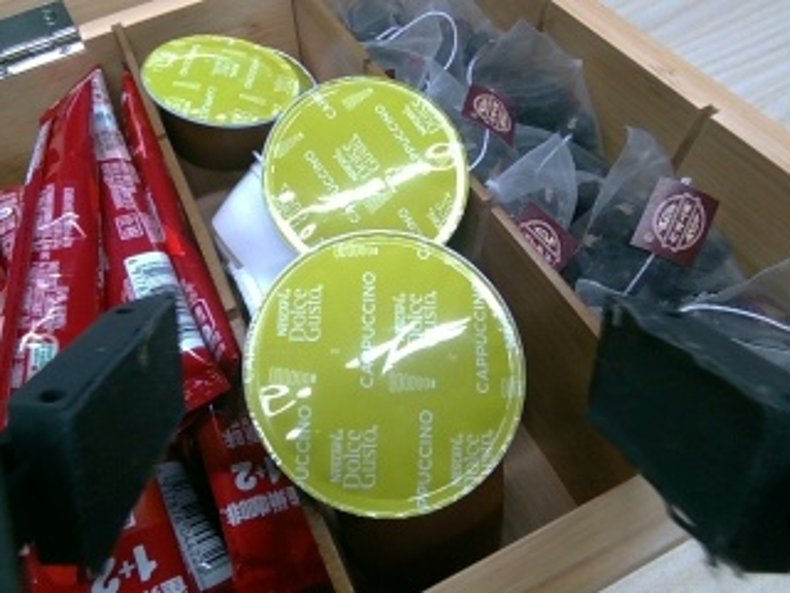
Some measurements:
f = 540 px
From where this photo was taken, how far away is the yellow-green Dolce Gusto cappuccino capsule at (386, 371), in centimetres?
9.9 cm
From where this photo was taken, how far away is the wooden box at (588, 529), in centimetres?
9.3 cm
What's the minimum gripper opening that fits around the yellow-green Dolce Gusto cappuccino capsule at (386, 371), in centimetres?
5.2 cm
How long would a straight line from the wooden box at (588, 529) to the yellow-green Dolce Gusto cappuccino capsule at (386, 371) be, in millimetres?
44 mm
